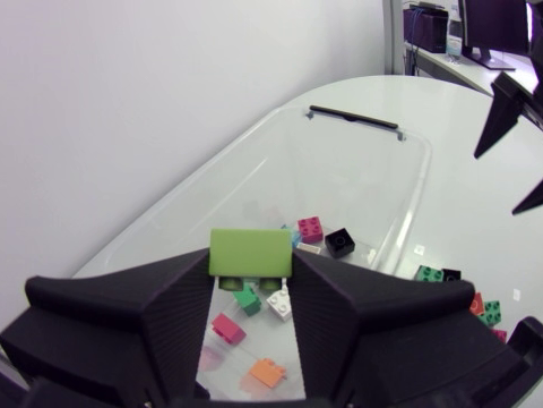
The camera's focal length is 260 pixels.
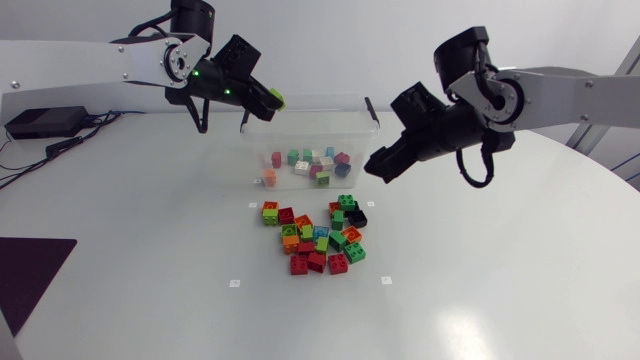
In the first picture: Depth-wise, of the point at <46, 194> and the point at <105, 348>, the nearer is the point at <105, 348>.
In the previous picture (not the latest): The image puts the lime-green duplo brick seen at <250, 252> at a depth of 9.2 centimetres.
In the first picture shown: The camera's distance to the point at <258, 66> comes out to 57.7 centimetres.
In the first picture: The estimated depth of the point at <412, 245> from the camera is 33.4 centimetres.
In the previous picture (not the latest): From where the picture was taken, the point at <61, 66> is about 24.8 centimetres away.
